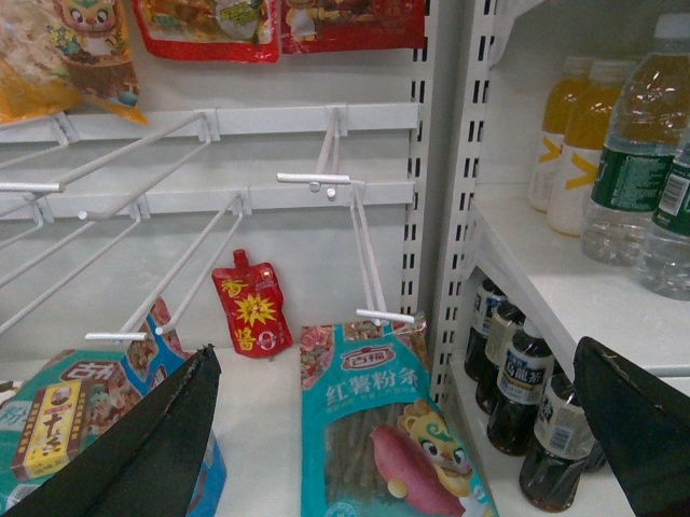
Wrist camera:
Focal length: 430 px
- end effector to the teal noodle packet located at [382, 457] axial: 22.3 centimetres
